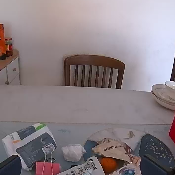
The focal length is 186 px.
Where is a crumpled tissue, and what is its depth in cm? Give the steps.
Location: (73, 152)
Edges: (63, 156), (84, 149)
Apparent size = sqrt((84 - 63)**2 + (156 - 149)**2) = 22 px
Physical size ~ 5.1 cm
Distance from the camera = focal length * physical size / apparent size = 186 * 5.1 / 22 = 43.1 cm
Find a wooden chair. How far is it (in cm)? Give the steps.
Location: (94, 71)
Edges: (63, 69), (123, 72)
Apparent size = sqrt((123 - 63)**2 + (72 - 69)**2) = 60 px
Physical size ~ 44.7 cm
Distance from the camera = focal length * physical size / apparent size = 186 * 44.7 / 60 = 138.6 cm
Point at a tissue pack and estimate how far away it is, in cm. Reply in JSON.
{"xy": [31, 142], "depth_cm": 40.8}
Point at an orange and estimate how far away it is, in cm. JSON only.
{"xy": [107, 164], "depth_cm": 38.5}
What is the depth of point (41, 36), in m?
1.295
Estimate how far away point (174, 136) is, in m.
0.507
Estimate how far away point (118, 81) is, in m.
1.366
